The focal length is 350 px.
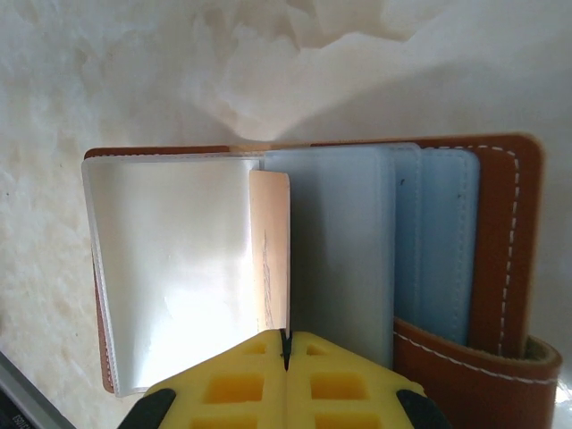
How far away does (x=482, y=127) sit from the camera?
0.091 metres

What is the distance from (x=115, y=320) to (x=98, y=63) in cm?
13.1

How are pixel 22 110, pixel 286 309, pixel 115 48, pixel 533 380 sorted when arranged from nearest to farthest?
pixel 533 380, pixel 286 309, pixel 115 48, pixel 22 110

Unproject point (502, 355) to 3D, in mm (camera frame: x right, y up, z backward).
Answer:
(45, -29, -73)

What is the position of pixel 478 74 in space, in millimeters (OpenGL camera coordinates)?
(49, 37, -89)

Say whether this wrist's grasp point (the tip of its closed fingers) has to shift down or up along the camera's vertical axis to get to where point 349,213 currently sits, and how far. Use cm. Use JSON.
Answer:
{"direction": "up", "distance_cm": 3.6}

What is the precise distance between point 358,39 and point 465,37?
29 mm

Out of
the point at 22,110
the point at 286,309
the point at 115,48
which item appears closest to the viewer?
the point at 286,309

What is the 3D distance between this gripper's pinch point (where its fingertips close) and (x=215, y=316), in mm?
46

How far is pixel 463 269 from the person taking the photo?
0.245ft

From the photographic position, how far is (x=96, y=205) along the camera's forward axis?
4.44 inches

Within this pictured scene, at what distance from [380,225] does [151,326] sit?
0.097 metres

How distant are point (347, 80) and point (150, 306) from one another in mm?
102

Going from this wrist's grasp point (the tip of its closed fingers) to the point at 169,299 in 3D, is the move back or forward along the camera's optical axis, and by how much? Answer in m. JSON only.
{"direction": "forward", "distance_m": 0.034}

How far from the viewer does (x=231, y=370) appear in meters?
0.071

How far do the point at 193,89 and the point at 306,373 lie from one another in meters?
0.120

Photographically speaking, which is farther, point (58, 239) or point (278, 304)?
point (58, 239)

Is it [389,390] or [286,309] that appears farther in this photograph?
[286,309]

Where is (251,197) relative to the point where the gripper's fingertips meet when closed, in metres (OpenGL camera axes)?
(-0.013, 0.043, -0.030)

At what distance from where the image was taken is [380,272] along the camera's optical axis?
74mm

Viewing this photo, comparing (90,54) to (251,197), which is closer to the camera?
(251,197)

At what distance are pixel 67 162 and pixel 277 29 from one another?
0.524 feet

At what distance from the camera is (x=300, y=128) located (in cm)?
12.0

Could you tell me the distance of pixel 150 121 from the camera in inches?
6.36

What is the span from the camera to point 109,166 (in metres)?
0.111

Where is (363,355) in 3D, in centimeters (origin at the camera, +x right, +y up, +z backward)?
(1.8, -3.1, -8.0)

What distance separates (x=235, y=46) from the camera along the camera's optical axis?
12.9 cm
